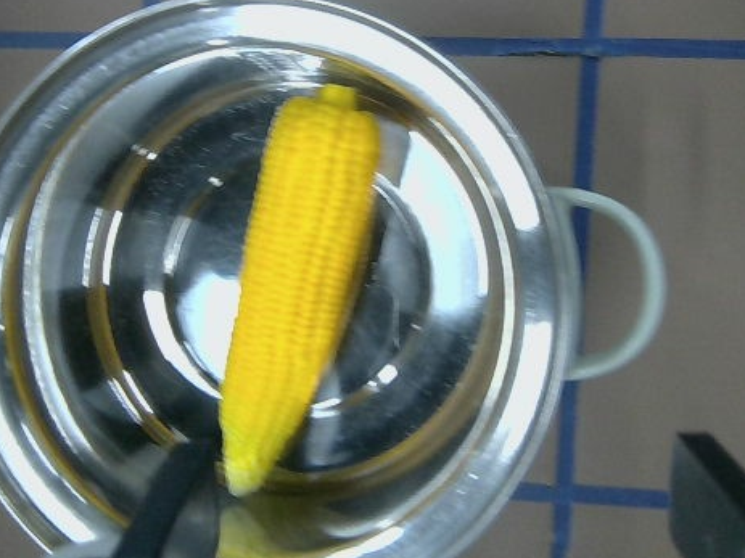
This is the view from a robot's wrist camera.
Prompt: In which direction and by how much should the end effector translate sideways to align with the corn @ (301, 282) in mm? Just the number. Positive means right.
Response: -47

